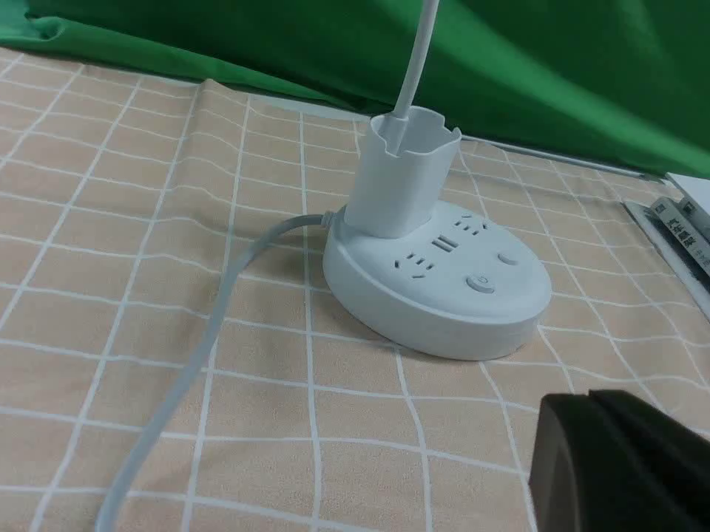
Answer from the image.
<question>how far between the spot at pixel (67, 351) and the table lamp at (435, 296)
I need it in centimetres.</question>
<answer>around 18.1 cm</answer>
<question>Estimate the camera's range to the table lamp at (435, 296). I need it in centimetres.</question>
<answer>around 35.1 cm</answer>
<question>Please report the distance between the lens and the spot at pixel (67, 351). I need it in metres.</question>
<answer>around 0.295 m</answer>
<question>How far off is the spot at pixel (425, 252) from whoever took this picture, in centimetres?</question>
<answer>around 38.4 cm</answer>
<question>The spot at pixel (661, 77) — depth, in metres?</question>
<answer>around 0.626 m</answer>
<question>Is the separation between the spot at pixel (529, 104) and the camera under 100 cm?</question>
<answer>yes</answer>
